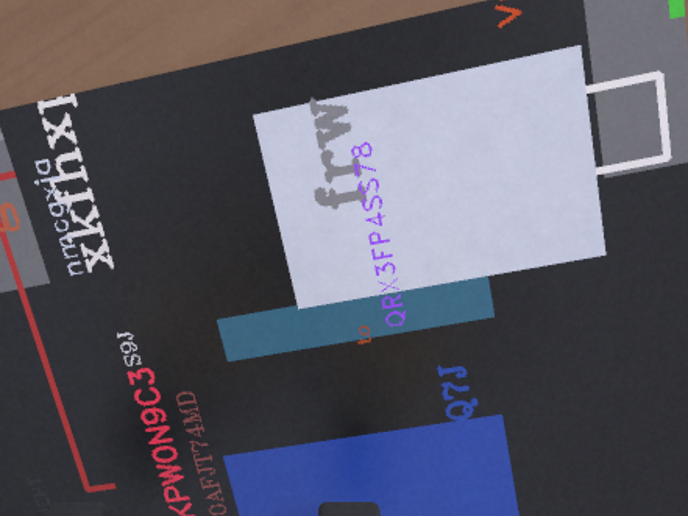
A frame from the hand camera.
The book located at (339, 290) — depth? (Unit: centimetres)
10.3
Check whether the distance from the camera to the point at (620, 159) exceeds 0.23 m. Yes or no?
no
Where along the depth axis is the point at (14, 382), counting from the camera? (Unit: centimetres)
10.9
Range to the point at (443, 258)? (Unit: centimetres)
10.0
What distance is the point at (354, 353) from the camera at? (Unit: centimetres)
10.5
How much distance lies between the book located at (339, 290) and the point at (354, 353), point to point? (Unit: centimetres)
1.0
